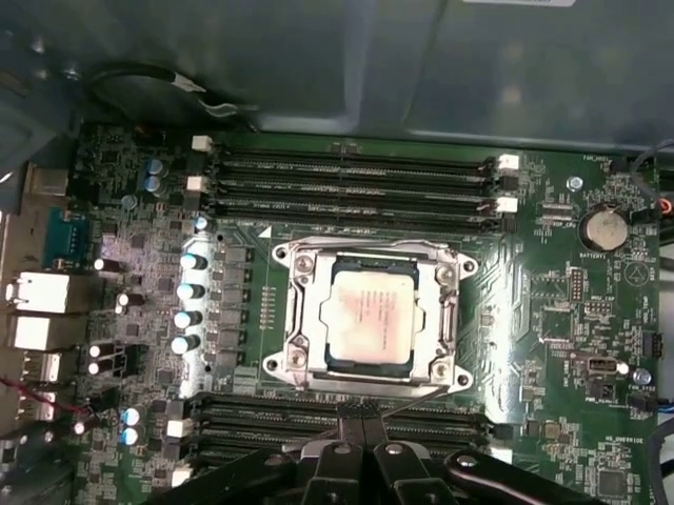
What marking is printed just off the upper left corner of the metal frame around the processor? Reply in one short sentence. A small white triangle is printed there.
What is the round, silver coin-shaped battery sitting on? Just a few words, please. The green circuit board
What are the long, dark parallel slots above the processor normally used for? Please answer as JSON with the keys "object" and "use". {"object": "memory slots", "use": "holding RAM modules"}
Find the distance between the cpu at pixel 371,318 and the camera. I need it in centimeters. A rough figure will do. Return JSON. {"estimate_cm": 20}
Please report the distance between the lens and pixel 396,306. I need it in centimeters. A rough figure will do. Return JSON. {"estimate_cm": 20}
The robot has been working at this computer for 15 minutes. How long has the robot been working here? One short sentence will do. It has been working here for 15 minutes.
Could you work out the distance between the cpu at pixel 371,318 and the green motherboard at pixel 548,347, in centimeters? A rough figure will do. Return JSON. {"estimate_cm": 9}
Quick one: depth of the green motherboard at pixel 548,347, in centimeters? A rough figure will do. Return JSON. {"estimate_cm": 21}
